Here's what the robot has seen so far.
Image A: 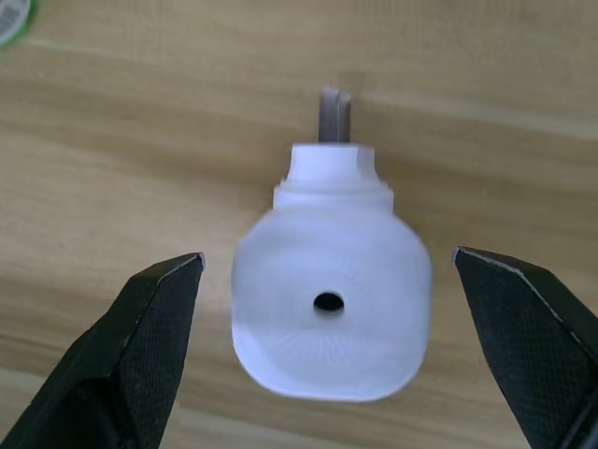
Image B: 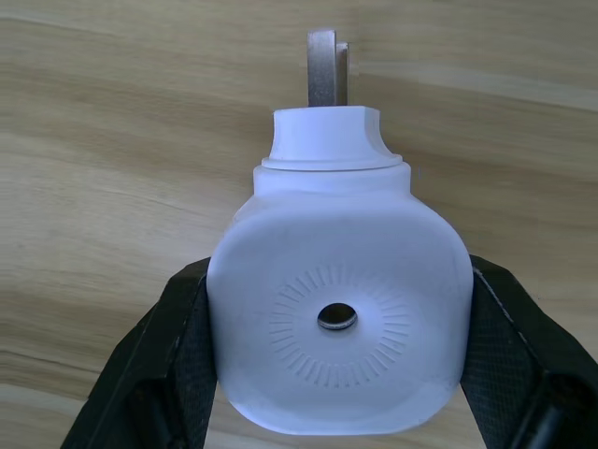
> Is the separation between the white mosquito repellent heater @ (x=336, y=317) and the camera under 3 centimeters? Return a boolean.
False
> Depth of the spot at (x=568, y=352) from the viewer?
6.0 centimeters
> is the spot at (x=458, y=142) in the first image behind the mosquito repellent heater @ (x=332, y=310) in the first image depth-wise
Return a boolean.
True
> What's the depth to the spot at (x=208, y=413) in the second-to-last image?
14.8 centimeters
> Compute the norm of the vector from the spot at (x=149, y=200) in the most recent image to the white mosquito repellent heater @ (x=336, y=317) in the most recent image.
7.6 centimeters
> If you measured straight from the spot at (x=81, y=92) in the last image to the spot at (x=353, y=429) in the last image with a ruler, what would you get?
12.3 centimeters
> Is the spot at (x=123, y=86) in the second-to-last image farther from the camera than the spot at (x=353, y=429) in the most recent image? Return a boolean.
True
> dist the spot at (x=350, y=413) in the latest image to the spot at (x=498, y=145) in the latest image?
8.7 centimeters
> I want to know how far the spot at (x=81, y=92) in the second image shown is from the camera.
11.3 centimeters
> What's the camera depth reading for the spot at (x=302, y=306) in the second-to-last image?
9.1 centimeters
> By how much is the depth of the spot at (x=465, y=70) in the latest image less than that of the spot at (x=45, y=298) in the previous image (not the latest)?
4.1 centimeters
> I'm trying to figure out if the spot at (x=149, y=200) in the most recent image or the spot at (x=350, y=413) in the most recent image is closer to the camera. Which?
The spot at (x=350, y=413) in the most recent image
